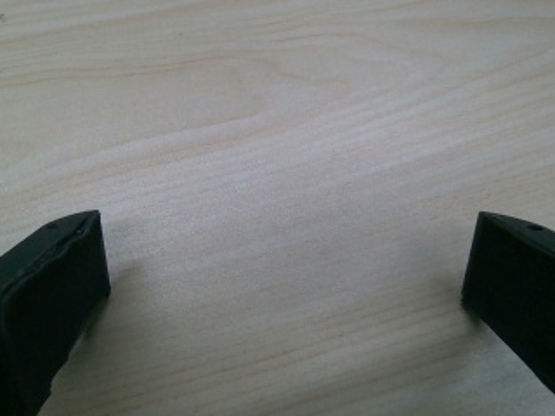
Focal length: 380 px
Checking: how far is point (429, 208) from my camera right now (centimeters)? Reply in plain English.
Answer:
Approximately 11.2 centimeters.
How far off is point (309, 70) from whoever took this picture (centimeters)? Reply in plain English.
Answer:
Roughly 13.4 centimeters.
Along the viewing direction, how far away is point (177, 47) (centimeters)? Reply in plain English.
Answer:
13.6 centimeters, roughly.
